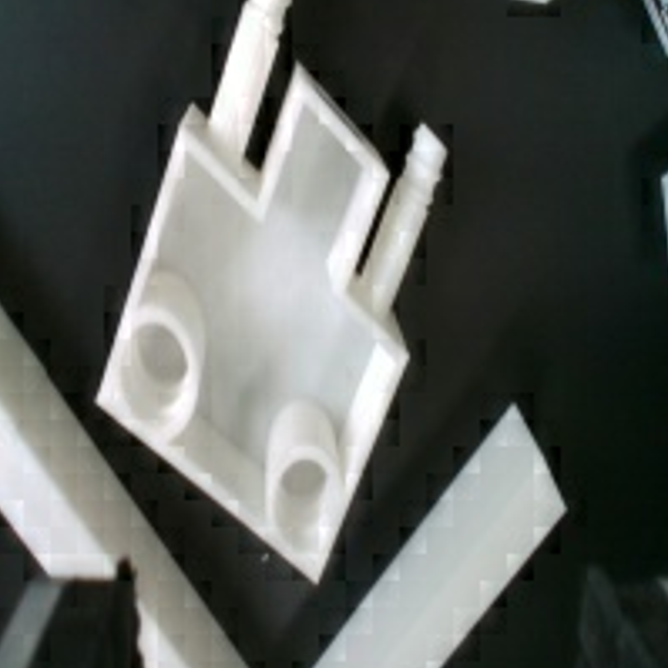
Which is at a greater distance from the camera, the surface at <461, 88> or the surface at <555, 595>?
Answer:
surface at <555, 595>
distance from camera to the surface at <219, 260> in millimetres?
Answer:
225
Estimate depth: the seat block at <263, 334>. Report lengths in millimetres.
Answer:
234
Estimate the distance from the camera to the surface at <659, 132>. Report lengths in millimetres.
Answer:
238
